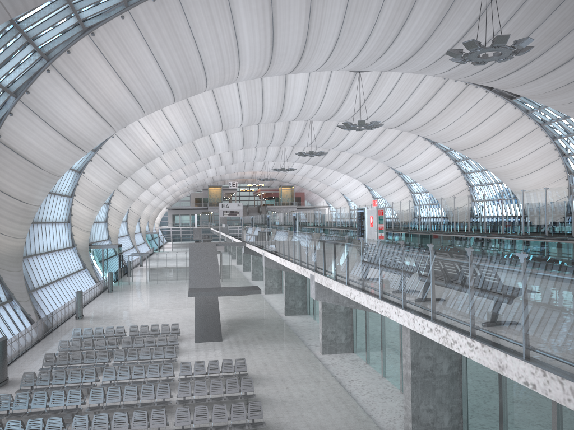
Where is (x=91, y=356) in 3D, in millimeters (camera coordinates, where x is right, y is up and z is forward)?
(-8342, -6044, 21227)

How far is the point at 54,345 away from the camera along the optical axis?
1020 inches

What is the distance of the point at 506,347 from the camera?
5176 mm

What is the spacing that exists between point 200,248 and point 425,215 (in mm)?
15067

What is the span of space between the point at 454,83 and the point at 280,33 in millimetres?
23702

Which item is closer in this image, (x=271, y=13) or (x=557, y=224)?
(x=557, y=224)

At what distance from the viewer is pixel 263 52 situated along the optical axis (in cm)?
2879

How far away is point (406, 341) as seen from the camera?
14.3 metres

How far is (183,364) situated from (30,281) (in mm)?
17014

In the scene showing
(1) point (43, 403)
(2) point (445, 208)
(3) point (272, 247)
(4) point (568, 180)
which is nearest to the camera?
(1) point (43, 403)

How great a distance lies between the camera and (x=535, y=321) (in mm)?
4728

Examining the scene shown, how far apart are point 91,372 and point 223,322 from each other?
1304 cm

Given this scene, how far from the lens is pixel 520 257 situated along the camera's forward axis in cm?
494

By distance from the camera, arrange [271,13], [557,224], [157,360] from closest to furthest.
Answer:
[557,224], [157,360], [271,13]

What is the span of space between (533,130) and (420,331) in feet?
157

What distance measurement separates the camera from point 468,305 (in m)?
5.88

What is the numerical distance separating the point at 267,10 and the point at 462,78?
18024 mm

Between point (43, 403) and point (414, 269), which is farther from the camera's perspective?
point (43, 403)

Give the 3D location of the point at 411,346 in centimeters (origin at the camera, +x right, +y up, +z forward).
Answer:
(352, -371, 1401)

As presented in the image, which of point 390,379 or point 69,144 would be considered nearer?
point 390,379

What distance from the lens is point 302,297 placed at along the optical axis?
33.9m

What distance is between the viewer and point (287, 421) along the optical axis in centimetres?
1579

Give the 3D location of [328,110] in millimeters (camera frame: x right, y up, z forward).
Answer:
(4057, 10295, 48953)
